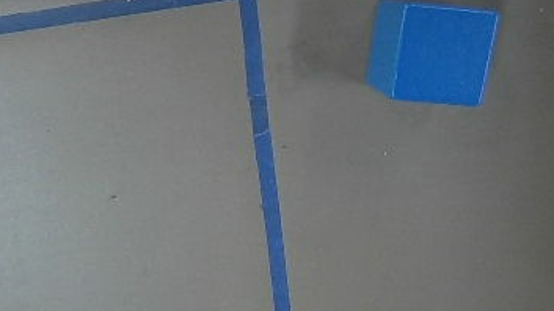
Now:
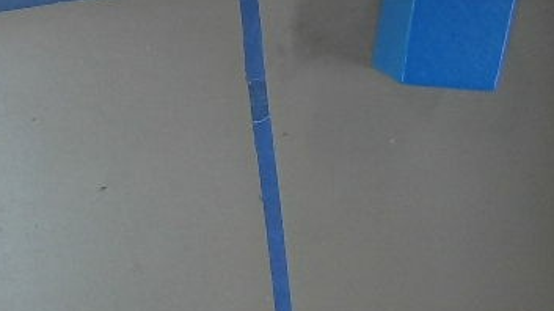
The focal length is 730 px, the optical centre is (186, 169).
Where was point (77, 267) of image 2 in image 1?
[88, 272]
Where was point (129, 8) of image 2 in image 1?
[138, 28]
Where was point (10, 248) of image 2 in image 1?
[24, 254]
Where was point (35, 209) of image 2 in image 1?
[48, 216]
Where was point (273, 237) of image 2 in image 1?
[273, 244]
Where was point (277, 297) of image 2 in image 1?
[276, 302]
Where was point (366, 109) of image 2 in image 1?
[360, 123]
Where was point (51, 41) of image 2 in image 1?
[65, 59]
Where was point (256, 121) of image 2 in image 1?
[257, 134]
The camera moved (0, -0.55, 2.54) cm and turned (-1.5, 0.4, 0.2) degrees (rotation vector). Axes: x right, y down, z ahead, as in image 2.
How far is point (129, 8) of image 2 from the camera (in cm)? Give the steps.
In image 1: (138, 28)
Lens distortion: small
With the camera's turn undone = (138, 28) rotated by (1.5, -0.4, -0.2) degrees = (132, 8)
Shift in x = 132 - 129 = 3 px, too small to triangulate
Depth ≈ 38.5 cm
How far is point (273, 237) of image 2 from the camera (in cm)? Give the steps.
In image 1: (273, 244)
Lens distortion: small
With the camera's turn undone = (273, 244) rotated by (1.5, -0.4, -0.2) degrees = (268, 224)
Shift in y = 224 - 237 = -13 px
Pixels from centre = 224 - 169 = 55 px
Depth = (focal length · move down - pixels from centre · move ahead) / shift = (730 · (-0.55) - 55 · 2.54) / (-13) = (-401.5 - 139.7) / (-13) = -541.2 / (-13) = 41.6 cm
